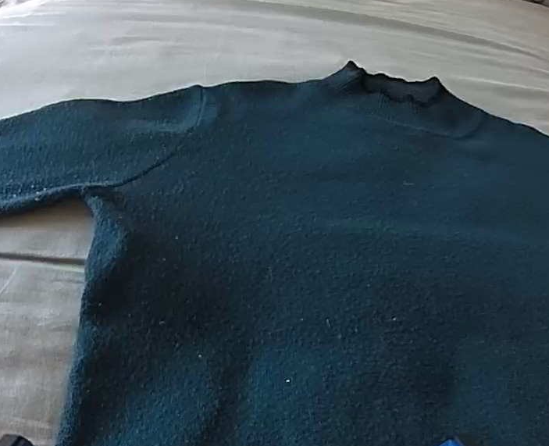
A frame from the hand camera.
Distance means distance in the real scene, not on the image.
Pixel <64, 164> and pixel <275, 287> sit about 193mm from each other.
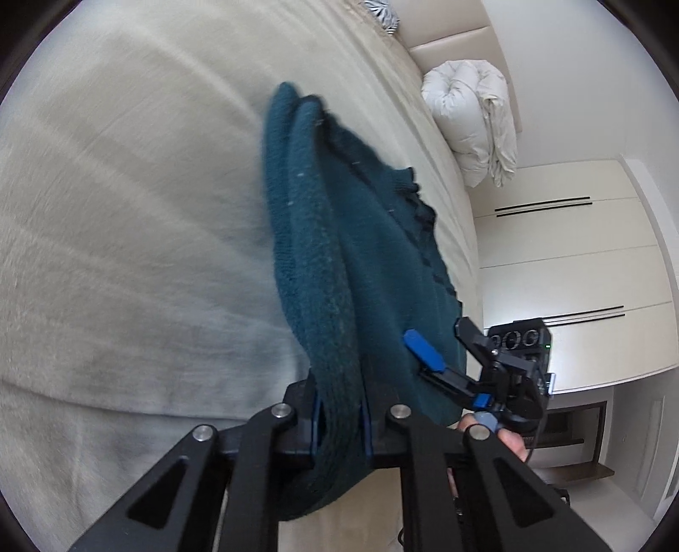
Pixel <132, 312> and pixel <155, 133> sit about 78mm from each other.
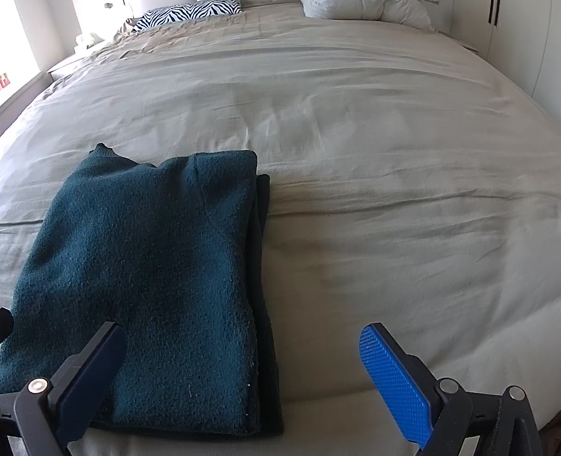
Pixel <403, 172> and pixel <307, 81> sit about 293mm from each other.
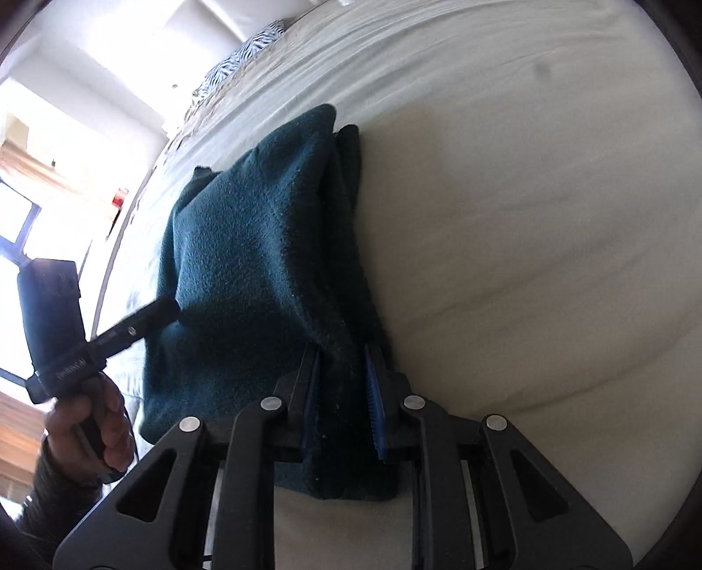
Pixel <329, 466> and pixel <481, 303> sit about 101mm from each other.
